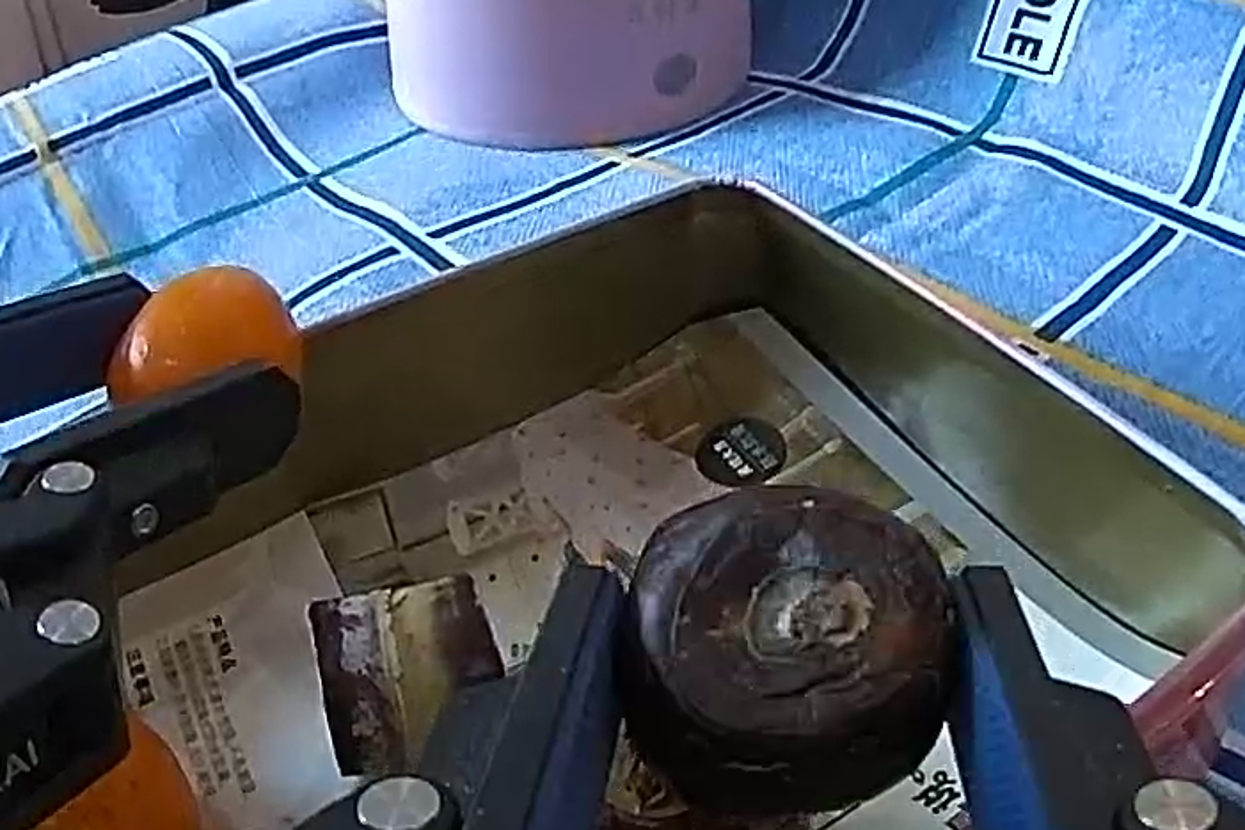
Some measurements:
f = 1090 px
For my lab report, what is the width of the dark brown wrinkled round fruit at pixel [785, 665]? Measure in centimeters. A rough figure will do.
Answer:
3 centimetres
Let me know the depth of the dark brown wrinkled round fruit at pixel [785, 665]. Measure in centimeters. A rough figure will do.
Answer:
10 centimetres
